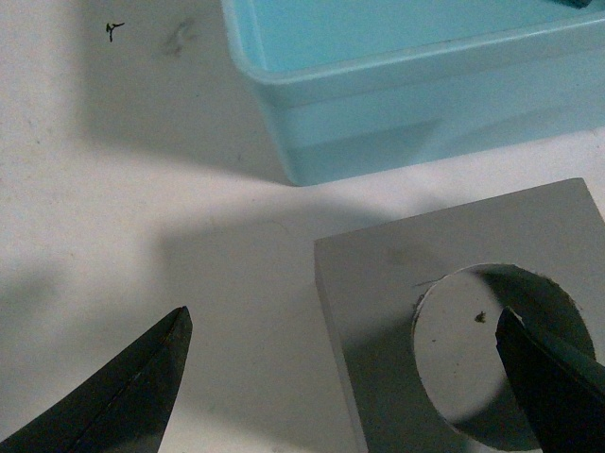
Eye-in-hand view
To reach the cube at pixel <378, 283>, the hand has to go right.
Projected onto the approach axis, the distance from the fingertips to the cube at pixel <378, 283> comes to 1.2 centimetres.
